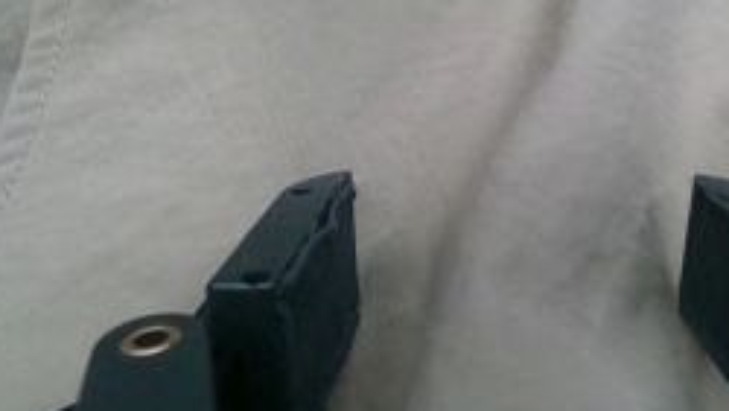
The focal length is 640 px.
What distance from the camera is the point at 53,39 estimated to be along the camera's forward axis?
0.582 feet

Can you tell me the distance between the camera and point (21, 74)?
175 millimetres

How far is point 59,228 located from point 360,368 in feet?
0.27

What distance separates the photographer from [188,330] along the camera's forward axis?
0.07 meters

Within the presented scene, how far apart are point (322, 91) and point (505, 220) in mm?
58

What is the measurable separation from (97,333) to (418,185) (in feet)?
0.25

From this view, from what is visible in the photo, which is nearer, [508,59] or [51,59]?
[508,59]

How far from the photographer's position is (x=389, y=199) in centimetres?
14.2

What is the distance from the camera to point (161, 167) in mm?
160

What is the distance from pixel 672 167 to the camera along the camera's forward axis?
140mm

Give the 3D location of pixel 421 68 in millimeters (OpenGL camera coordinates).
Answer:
(15, 35, -160)

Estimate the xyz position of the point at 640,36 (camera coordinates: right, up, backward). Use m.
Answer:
(0.071, 0.044, -0.153)

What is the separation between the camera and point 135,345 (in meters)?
0.07

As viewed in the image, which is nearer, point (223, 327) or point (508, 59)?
point (223, 327)

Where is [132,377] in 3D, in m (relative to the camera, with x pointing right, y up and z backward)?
(-0.022, -0.016, -0.065)

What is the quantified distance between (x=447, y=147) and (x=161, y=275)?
7.1 centimetres

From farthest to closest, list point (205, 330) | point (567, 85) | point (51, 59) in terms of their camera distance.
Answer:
point (51, 59)
point (567, 85)
point (205, 330)

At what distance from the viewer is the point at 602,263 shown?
127 millimetres

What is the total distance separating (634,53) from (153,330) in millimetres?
131

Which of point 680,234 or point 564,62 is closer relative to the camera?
point 680,234

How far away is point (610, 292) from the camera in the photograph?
0.12 meters

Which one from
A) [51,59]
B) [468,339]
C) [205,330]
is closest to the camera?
[205,330]

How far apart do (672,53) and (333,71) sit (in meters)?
0.09
